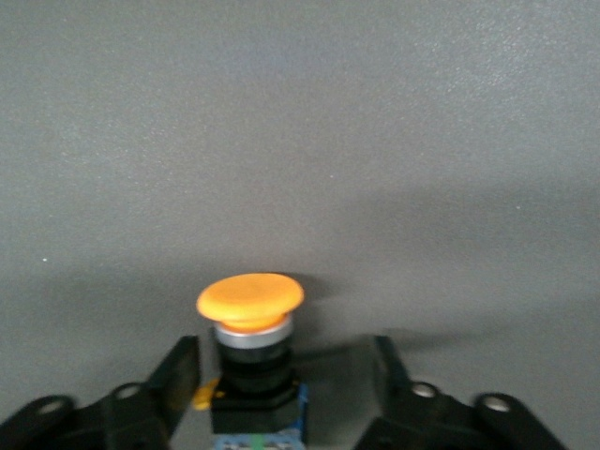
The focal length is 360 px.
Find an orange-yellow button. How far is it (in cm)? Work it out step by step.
Location: (248, 302)
Opposite edges: (201, 313), (303, 292)
Apparent size = √((303 - 201)² + (313 - 292)²) = 104 px
Physical size ≈ 3.8 cm
Depth = focal length · physical size / apparent size = 360 · 3.8 / 104 = 13.2 cm
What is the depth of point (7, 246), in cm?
15.8
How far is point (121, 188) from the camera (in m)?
0.153
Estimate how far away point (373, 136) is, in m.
0.146
